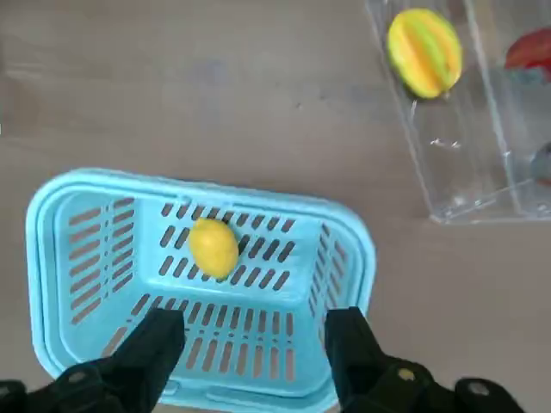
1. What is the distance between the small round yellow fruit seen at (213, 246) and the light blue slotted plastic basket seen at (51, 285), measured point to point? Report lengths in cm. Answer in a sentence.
They're about 19cm apart.
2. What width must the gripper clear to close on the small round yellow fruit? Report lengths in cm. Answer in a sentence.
I'd put it at 8cm.
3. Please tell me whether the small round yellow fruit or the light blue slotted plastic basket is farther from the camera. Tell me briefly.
Probably the small round yellow fruit.
